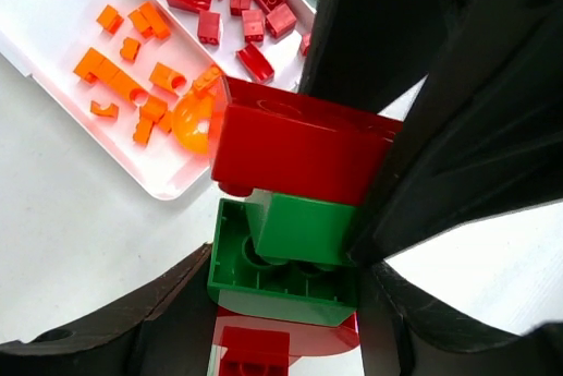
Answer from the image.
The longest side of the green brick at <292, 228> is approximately 0.027m.
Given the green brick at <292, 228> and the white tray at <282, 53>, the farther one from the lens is the white tray.
